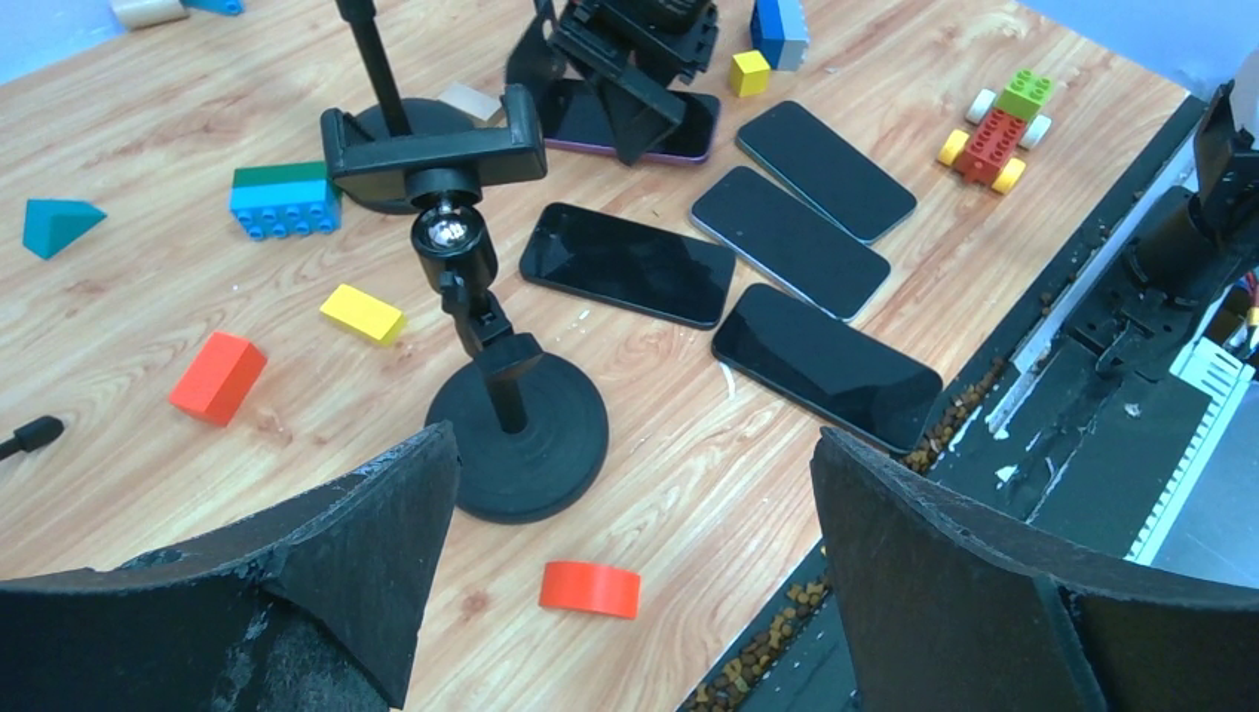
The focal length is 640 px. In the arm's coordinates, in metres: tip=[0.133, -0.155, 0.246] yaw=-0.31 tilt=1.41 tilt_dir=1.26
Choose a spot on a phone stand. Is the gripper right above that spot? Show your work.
Phone stand: pixel (507, 430)
Going straight down, the gripper lands at: (624, 601)
Gap right in the image ~ -0.070 m
Gap up in the image ~ 0.091 m
Image right, in the arm's axes = (cos(yaw), sin(yaw)) = (cos(-0.31), sin(-0.31)) = (0.952, -0.305)
Image up, in the arm's axes = (-sin(yaw), cos(yaw)) = (0.305, 0.952)
Move = gap right * image right + gap up * image up = -0.070 * (0.952, -0.305) + 0.091 * (0.305, 0.952) = (-0.039, 0.108) m
Goal = tip + move = (0.133, -0.155) + (-0.039, 0.108) = (0.094, -0.047) m
Distance to move = sqrt((-0.039)**2 + 0.108**2) = 0.115 m
Lined up (within 0.02 m)? 0.115 >= 0.02, so no
